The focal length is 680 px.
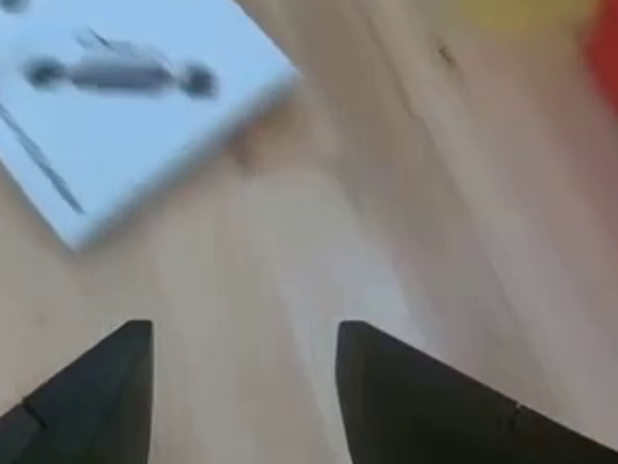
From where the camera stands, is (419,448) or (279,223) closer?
(419,448)

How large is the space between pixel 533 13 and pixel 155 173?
17.4cm

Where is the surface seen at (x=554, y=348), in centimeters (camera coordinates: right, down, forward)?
(8.7, 4.2, 26.4)

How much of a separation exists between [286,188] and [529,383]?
0.376ft

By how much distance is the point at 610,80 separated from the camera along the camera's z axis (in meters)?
0.29

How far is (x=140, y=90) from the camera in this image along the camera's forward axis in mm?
263

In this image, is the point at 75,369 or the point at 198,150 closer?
the point at 75,369

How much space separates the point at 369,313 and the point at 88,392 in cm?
19.5

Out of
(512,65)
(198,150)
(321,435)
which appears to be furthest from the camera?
(512,65)

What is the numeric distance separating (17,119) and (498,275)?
0.644 feet

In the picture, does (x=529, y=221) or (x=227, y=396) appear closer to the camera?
(x=227, y=396)

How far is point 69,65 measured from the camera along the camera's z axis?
10.32 inches

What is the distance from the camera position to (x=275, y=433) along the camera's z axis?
0.24 m

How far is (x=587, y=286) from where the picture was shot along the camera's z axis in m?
0.27

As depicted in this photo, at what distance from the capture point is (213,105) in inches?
10.46

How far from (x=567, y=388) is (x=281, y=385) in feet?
0.33

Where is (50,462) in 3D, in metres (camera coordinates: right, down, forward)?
(-0.023, 0.021, 0.059)

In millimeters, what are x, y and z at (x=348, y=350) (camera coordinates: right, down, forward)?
(6, 18, 105)

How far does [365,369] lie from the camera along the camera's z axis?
9.6 cm

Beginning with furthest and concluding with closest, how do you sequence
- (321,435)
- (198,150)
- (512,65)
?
(512,65)
(198,150)
(321,435)

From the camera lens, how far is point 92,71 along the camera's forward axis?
10.34 inches

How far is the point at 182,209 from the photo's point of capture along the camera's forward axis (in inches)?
10.77

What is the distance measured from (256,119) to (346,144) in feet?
0.13
